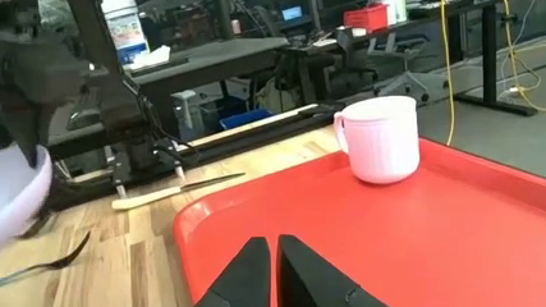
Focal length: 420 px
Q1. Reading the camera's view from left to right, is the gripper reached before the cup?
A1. Yes.

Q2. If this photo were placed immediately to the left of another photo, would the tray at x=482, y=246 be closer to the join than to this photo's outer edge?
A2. Yes.

